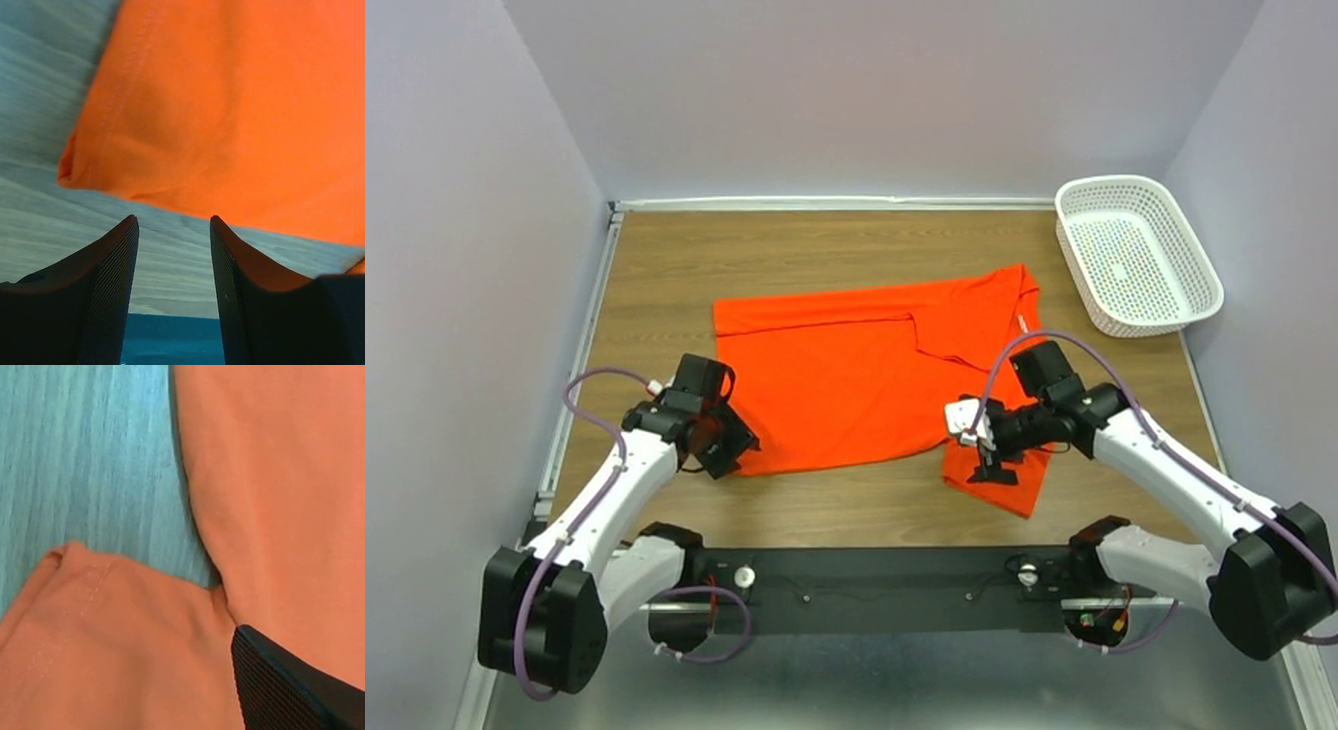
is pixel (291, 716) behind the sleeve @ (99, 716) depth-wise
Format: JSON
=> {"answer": false}
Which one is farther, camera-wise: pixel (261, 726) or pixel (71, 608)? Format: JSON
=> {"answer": "pixel (71, 608)"}
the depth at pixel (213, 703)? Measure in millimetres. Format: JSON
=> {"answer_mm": 232}
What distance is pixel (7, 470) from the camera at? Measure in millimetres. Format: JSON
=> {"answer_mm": 210}
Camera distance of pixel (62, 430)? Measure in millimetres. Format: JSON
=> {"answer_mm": 214}
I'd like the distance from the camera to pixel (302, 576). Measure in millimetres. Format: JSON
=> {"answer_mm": 238}
